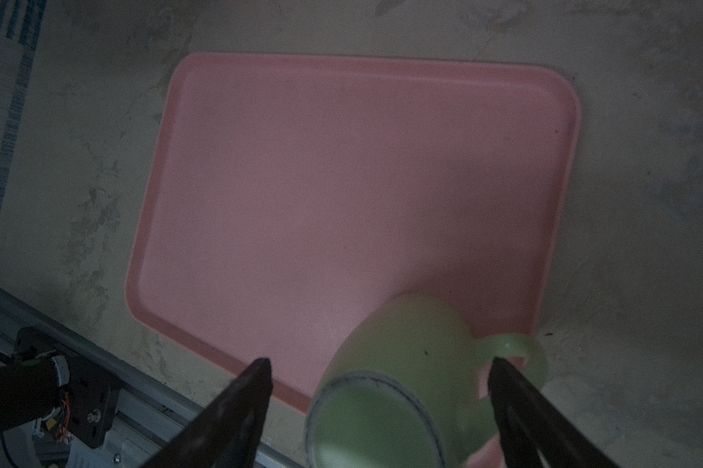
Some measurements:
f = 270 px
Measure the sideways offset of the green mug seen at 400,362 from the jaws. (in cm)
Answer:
right 0.9
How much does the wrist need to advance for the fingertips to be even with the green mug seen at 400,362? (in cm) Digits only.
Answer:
1.1
